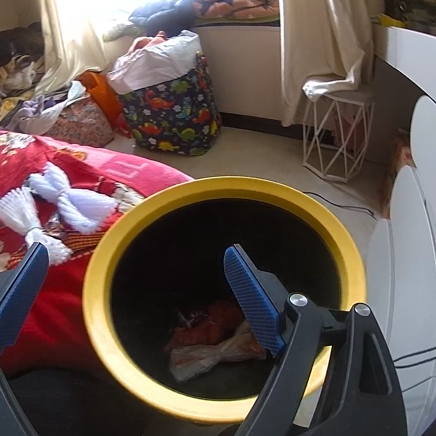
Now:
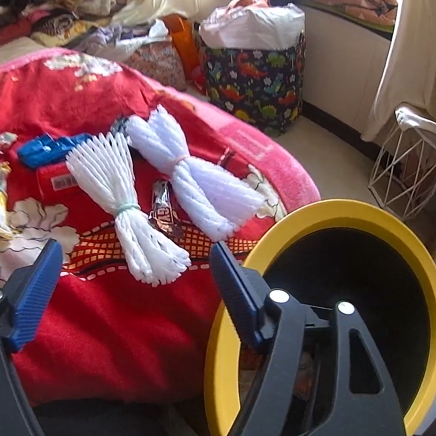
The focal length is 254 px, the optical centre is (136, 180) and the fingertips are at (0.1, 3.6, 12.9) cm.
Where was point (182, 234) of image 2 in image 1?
[68, 237]
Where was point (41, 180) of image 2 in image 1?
out of view
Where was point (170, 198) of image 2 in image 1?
[58, 217]
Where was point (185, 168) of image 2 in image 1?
[64, 196]
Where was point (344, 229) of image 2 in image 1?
[199, 202]
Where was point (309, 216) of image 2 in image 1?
[155, 202]
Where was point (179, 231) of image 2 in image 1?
[65, 236]
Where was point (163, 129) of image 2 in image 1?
[51, 177]
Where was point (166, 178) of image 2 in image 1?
[59, 207]
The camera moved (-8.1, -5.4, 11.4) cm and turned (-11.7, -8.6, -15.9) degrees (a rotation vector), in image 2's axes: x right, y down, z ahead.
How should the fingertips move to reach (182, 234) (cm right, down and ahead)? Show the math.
Match in image 1: (68, 237)
Lens distortion: too large to triangulate
Estimated depth ≈ 19.5 cm
Right of the camera ≈ 3.6 cm
Down from the camera ≈ 4.3 cm
From the fingertips = (right, down, depth) - fingertips = (3.6, 4.3, 19.5) - (0.1, 3.6, 12.9) = (3.5, 0.7, 6.6) cm
Between the fingers? no
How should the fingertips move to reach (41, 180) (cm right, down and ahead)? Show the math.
Match in image 1: out of view, so can't triangulate
Estimated depth ≈ 22.6 cm
Right of the camera ≈ -9.0 cm
Down from the camera ≈ 0.0 cm
From the fingertips = (right, down, depth) - fingertips = (-9.0, 0.0, 22.6) - (0.1, 3.6, 12.9) = (-9.1, -3.6, 9.7) cm
Between the fingers? no
